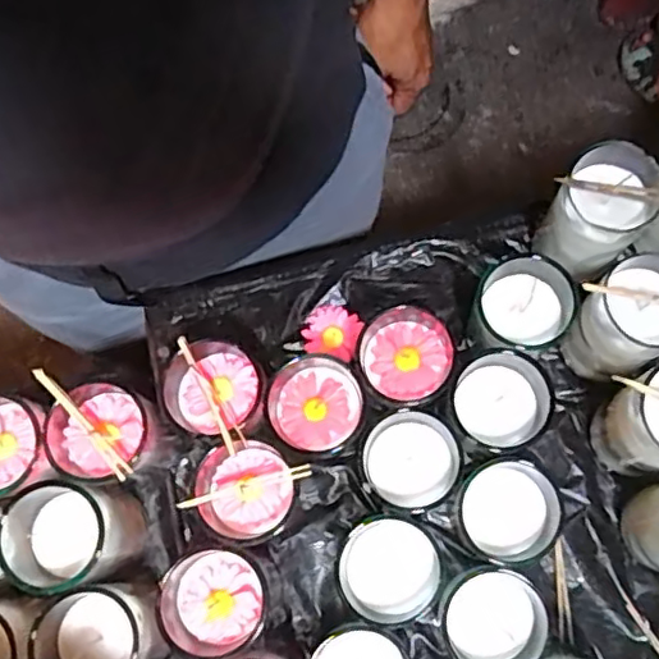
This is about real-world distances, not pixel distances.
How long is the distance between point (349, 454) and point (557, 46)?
3.865 feet

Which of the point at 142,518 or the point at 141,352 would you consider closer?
the point at 142,518

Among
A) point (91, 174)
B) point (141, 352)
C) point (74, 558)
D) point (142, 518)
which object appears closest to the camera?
point (91, 174)

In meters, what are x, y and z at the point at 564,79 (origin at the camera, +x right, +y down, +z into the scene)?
(0.477, -0.494, 1.410)

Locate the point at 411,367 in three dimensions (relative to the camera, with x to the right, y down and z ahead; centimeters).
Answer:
(6.1, 3.0, 51.0)

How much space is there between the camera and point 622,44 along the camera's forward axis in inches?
54.39

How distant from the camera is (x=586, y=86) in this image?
1.372 meters

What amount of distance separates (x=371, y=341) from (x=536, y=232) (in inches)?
7.13

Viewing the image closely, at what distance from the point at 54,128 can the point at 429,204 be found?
3.821ft

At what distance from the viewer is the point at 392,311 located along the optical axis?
535 millimetres

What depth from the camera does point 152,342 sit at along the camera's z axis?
0.611 m

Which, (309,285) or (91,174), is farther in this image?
(309,285)

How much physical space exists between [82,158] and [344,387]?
0.253m

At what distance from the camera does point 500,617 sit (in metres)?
0.532

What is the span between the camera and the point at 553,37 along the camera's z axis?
1.433 meters

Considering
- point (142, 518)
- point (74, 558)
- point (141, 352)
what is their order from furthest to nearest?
point (141, 352) > point (142, 518) > point (74, 558)

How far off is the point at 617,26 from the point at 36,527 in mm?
1385

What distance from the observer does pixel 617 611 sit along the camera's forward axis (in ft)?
1.689

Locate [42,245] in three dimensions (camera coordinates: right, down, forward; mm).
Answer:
(-145, -42, 382)

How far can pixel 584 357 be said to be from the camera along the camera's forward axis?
54.0 centimetres

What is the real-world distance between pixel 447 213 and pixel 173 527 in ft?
3.249

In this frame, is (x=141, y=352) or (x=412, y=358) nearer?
(x=412, y=358)

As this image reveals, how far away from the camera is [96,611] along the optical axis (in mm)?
494
